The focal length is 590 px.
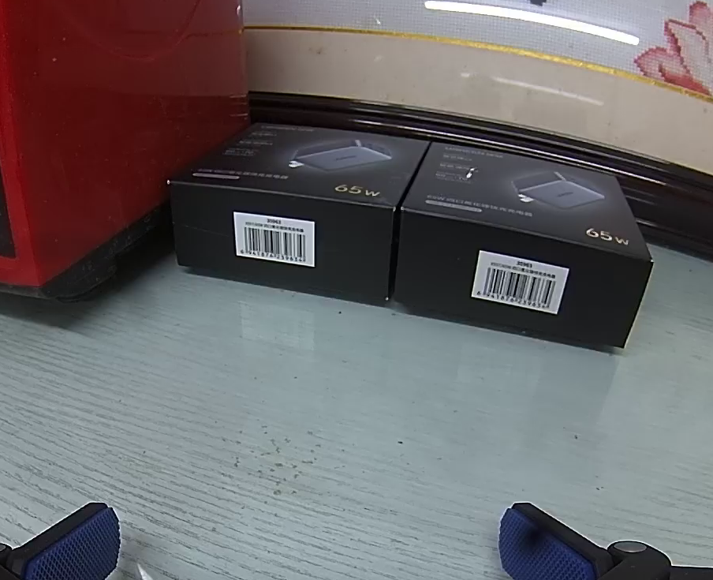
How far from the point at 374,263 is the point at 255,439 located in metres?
0.091

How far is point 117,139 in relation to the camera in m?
0.223

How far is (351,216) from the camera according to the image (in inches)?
9.13

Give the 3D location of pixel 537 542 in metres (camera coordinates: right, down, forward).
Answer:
(0.041, 0.054, 0.117)

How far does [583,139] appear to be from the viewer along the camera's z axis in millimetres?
327

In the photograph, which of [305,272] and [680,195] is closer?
[305,272]

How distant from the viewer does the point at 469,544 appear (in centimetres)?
15.1

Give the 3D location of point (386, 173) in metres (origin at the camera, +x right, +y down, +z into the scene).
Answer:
(0.014, -0.052, 0.256)

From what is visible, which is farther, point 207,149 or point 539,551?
point 207,149

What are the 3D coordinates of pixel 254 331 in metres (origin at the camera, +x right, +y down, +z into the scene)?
(-0.040, 0.016, 0.230)

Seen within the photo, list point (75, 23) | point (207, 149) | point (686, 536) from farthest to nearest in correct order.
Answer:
point (207, 149) → point (75, 23) → point (686, 536)

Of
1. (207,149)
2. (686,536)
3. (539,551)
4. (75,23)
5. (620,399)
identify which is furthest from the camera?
(207,149)

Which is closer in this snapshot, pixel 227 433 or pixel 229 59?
pixel 227 433

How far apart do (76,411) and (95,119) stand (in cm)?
11.2

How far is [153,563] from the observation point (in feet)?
0.455

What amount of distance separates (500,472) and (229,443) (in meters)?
0.086

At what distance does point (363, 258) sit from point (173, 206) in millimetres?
87

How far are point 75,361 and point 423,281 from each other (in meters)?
0.142

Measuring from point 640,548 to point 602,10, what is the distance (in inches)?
12.39

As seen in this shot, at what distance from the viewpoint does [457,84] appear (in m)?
0.341

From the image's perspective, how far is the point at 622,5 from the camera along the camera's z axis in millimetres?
296

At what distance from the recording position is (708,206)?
0.305 m

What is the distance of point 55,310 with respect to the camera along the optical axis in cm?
23.8
